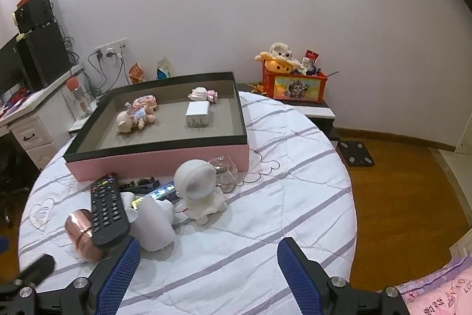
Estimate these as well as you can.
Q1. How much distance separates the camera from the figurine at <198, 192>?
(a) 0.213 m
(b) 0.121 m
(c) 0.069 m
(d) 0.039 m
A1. (a)

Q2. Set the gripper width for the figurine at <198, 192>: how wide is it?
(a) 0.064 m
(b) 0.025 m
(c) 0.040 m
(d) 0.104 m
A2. (c)

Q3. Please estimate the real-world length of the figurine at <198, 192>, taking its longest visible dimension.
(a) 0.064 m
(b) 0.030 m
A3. (a)

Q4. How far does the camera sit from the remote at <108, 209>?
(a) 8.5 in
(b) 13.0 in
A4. (a)

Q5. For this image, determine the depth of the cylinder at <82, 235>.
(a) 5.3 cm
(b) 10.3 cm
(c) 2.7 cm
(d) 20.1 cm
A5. (d)

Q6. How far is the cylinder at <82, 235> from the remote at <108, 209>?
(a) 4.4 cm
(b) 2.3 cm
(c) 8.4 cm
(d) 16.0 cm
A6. (a)

